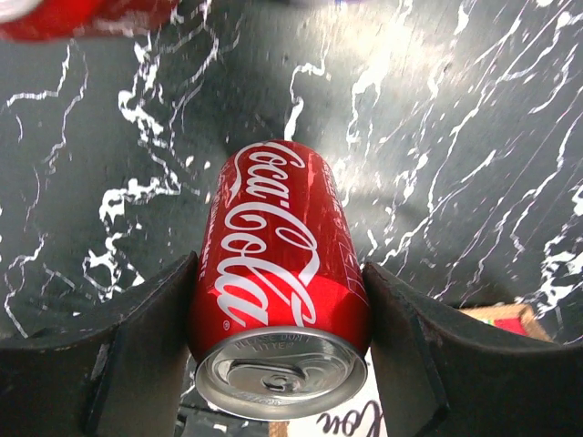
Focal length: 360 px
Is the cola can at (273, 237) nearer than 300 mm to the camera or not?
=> Yes.
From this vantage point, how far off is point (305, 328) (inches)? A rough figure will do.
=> 4 in.
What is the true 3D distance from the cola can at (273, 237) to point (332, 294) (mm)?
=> 26 mm.
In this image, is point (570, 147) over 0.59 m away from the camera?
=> No.
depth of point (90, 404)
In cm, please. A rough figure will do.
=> 6 cm.
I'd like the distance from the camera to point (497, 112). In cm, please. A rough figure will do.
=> 22 cm.
